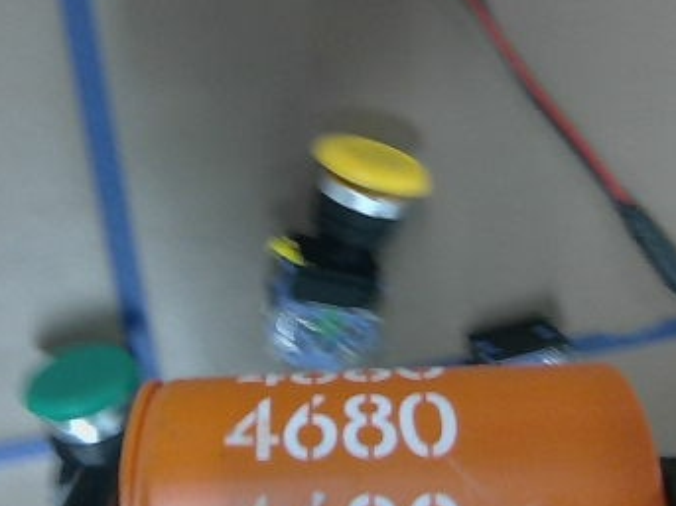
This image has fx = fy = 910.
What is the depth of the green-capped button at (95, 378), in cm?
29.5
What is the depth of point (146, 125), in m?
0.309
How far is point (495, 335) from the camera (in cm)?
34.4
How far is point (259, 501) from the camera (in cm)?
12.7
